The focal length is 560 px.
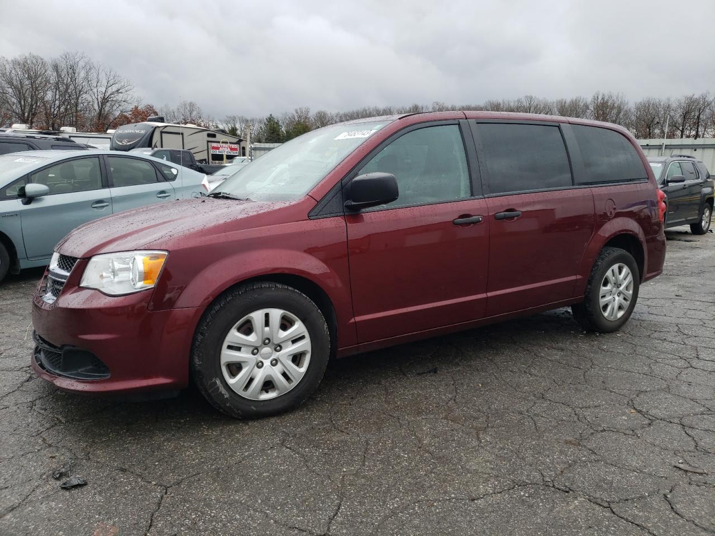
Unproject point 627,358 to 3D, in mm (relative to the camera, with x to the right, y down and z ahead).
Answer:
(1962, 659, 4098)

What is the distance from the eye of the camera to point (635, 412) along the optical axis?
3195mm

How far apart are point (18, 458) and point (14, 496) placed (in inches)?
13.1

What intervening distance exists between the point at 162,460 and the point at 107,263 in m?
0.98

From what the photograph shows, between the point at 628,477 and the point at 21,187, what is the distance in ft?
21.2

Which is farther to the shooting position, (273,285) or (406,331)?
(406,331)

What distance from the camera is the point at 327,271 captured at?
3.13 meters

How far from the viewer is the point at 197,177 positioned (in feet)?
26.0

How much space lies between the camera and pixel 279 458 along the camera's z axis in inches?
105

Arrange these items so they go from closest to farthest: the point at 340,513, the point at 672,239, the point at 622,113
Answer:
the point at 340,513 < the point at 672,239 < the point at 622,113

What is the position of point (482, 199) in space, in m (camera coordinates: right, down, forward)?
(0.83, -0.46, 3.73)

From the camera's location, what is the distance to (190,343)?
2812 mm

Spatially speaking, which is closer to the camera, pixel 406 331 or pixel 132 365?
pixel 132 365

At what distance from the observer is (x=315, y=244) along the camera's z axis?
10.2 ft

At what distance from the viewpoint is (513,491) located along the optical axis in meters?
2.40

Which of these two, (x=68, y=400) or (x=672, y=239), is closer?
(x=68, y=400)

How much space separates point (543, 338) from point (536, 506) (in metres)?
2.43

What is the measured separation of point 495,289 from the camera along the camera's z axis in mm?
3844

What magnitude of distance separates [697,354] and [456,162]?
7.69 feet

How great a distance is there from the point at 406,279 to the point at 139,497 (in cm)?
184

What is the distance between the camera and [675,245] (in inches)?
429

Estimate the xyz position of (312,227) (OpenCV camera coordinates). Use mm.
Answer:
(-248, -223, 3107)

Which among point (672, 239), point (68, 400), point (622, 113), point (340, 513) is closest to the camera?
point (340, 513)
